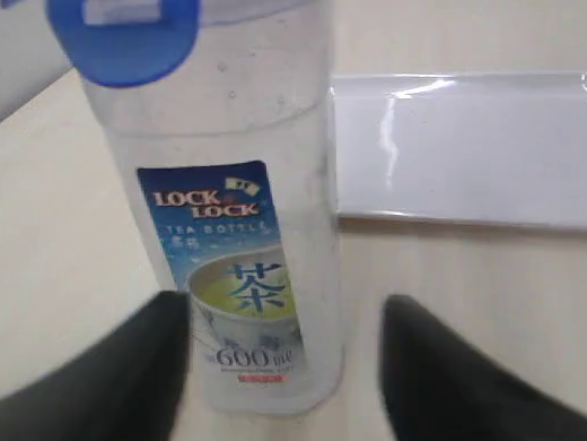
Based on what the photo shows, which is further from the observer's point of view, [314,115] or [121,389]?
[314,115]

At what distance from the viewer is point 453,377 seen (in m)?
0.083

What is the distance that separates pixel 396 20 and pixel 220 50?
0.489m

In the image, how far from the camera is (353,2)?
0.640 metres

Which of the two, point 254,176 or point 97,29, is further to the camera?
point 254,176

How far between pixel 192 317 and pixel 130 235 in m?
0.157

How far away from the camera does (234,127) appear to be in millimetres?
140

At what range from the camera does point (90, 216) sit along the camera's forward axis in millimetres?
351

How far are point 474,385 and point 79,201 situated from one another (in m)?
0.334

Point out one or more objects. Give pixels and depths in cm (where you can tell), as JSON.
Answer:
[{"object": "clear container", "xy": [270, 112]}, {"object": "tabletop", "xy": [517, 338], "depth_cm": 23.3}, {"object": "tray", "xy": [494, 146], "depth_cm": 34.9}, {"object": "blue lid", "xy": [123, 22], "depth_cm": 11.5}]

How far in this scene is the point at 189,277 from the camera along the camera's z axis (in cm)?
17.4

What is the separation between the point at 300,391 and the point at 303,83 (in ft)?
0.389

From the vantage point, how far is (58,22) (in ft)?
0.380

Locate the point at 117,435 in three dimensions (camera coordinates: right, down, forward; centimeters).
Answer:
(-2.5, 3.0, 7.9)

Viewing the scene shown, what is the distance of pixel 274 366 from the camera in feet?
0.642

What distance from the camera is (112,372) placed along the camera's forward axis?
3.19 inches

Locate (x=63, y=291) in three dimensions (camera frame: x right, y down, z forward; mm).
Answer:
(-122, 37, 296)

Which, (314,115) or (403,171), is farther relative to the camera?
(403,171)
